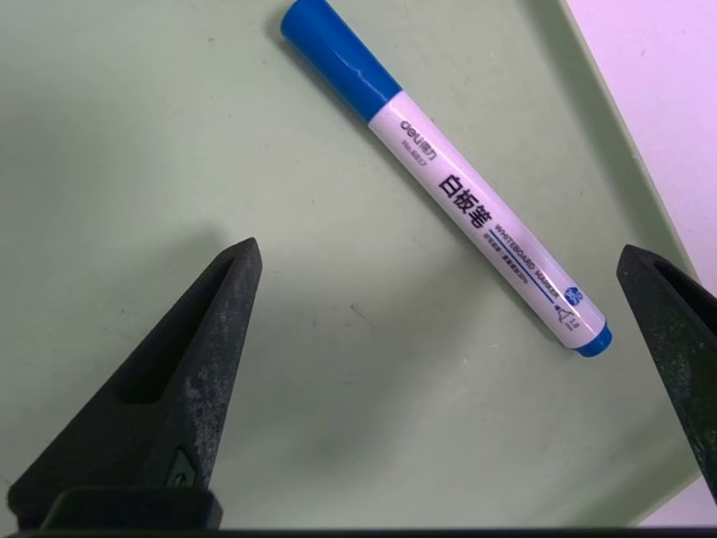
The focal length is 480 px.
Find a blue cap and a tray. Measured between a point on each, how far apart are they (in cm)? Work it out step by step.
Blue cap: at (316, 31), depth ~ 13.8 cm
Tray: at (140, 139), depth ~ 14.3 cm
Gap in the image plane ~ 6.1 cm
Depth gap = 14.3 - 13.8 = 0.5 cm
Straight-line distance = sqrt(gap in the image plane**2 + depth gap**2) = sqrt(6.1**2 + 0.5**2) = 6.1 cm
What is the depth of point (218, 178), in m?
0.15
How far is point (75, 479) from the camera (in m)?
0.06
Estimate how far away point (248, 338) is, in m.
0.15
